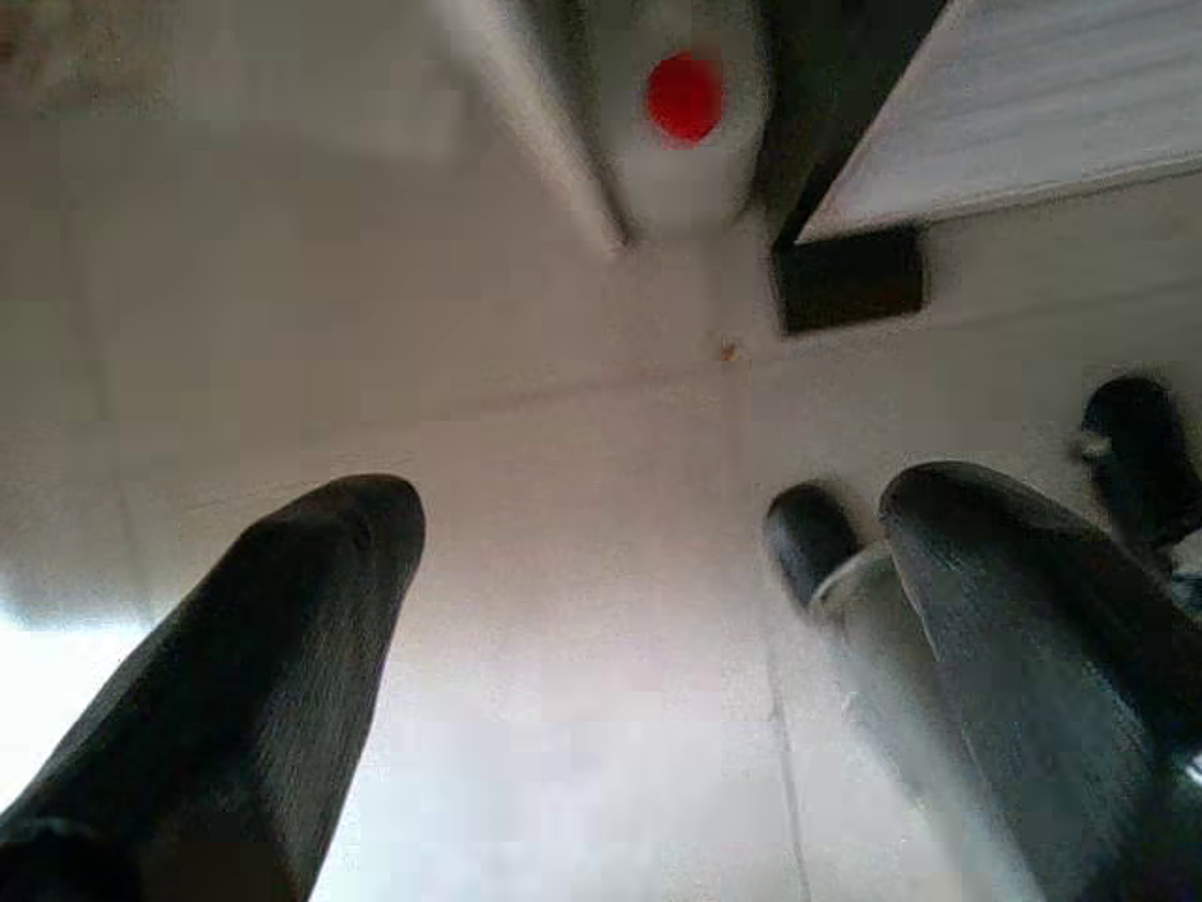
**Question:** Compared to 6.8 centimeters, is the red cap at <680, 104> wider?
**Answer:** No.

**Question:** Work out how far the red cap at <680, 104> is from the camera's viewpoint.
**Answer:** 38.4 centimeters.

